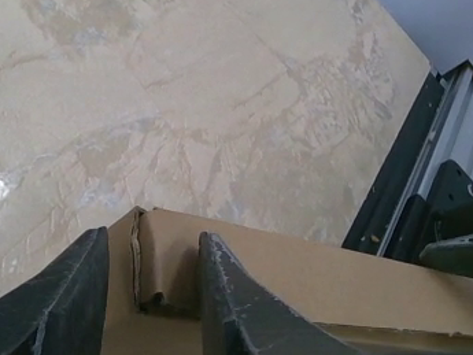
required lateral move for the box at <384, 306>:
right
